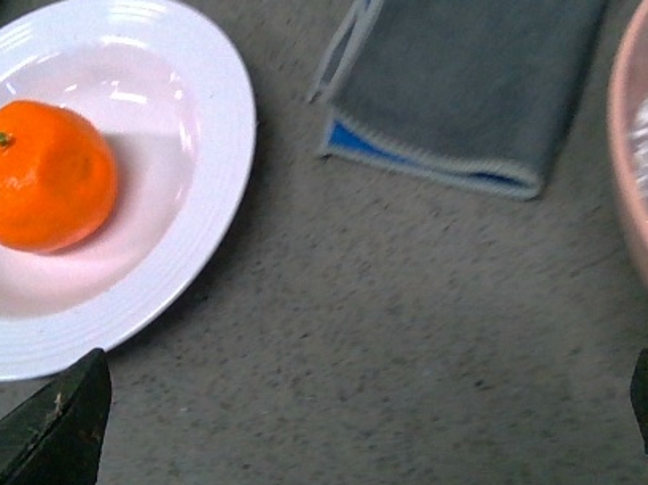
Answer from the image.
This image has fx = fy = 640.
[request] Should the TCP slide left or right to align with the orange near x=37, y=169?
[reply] left
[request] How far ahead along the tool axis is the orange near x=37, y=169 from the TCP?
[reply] 18.9 cm
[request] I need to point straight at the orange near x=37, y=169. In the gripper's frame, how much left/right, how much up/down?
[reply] 13.3 cm to the left, 5.4 cm down
